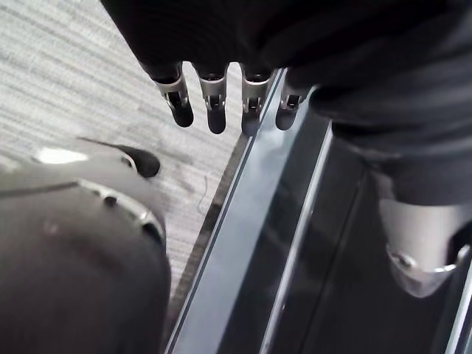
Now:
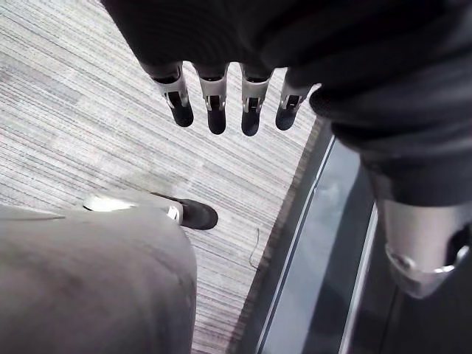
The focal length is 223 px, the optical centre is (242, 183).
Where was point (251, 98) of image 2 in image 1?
on the gripper
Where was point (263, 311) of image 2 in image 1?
[202, 252]
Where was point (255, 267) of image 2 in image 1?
[204, 214]
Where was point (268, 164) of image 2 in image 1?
hidden
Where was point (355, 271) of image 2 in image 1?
[298, 213]
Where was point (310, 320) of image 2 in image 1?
[248, 258]
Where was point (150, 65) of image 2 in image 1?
on the gripper
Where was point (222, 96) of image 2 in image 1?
on the gripper
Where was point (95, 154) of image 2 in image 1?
[11, 96]
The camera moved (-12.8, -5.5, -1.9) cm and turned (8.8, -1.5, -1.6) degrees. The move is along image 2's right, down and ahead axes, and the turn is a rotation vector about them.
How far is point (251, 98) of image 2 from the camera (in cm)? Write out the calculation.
Match in image 1: it moves with the camera, so can't triangulate
Depth ≈ 14.4 cm
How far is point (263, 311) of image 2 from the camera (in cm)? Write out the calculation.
Match in image 1: (202, 252)
Lens distortion: small
With the camera's turn undone = (202, 252) rotated by (-8.8, 1.5, 1.6) degrees = (203, 290)
Disparity in x = 203 - 263 = -60 px
Pixels from centre = 203 - 242 = -39 px
Depth = (focal length * move right - pixels from centre * move ahead) / disparity = (223 * (-12.8) - (-39) * (-1.9)) / (-60) = (-2854.4 - 74.1) / (-60) = -2928.5 / (-60) = 48.8 cm
